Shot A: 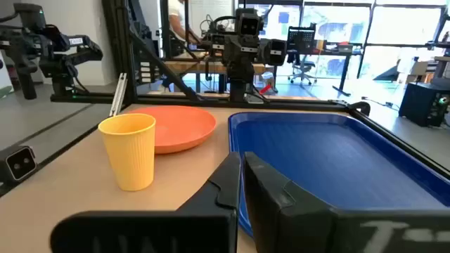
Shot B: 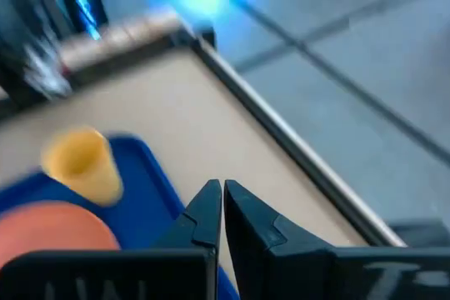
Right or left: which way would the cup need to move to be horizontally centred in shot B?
right

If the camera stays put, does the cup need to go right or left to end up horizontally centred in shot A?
right

